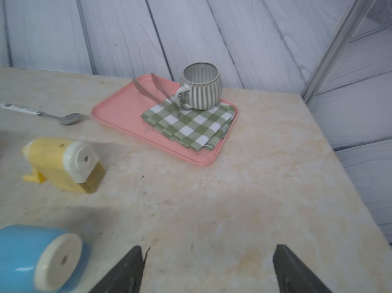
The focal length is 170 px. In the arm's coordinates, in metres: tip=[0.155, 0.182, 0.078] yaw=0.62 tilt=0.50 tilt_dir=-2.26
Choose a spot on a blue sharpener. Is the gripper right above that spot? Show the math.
Blue sharpener: at (24, 257)
Spot straight below the gripper: (299, 70)
Gap right in the image ≈ -0.171 m
Gap up in the image ≈ -0.074 m
Image right, in the arm's axes = (cos(yaw), sin(yaw)) = (cos(0.62), sin(0.62)) = (0.814, 0.581)
Image up, in the arm's axes = (-sin(yaw), cos(yaw)) = (-0.581, 0.814)
Move = gap right × image right + gap up × image up = -0.171 × (0.814, 0.581) + (-0.074) × (-0.581, 0.814) = (-0.096, -0.160) m
New position = tip + move = (0.155, 0.182) + (-0.096, -0.160) = (0.059, 0.022) m
Length of the move = √((-0.096)² + (-0.160)²) = 0.187 m
Lined up (within 0.02 m)? 0.187 ≥ 0.02, so no
